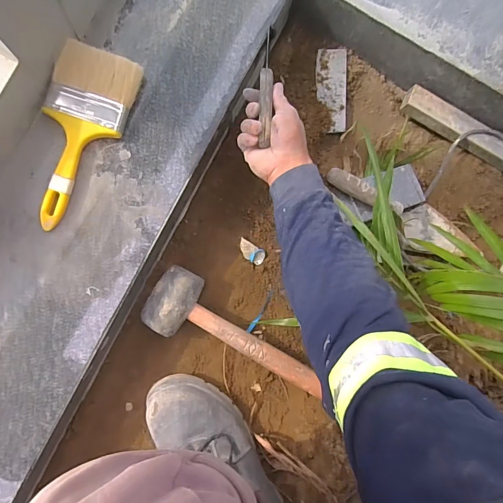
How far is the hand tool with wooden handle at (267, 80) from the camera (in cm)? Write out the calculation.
Edge pixels: (267, 30), (266, 148)
Actual span across the view ≈ 15.7 cm
Span in the image = √((267 − 266)² + (148 − 30)²) = 118 px
Focal length ≈ 370 px
Distance = focal length × actual span / span in the image = 370 × 15.7 / 118 = 49.2 cm
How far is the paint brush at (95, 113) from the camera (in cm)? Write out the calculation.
Edge pixels: (110, 52), (43, 229)
Actual span across the view ≈ 23.5 cm
Span in the image = √((110 − 43)² + (229 − 52)²) = 189 px
Distance = focal length × actual span / span in the image = 370 × 23.5 / 189 = 46.0 cm
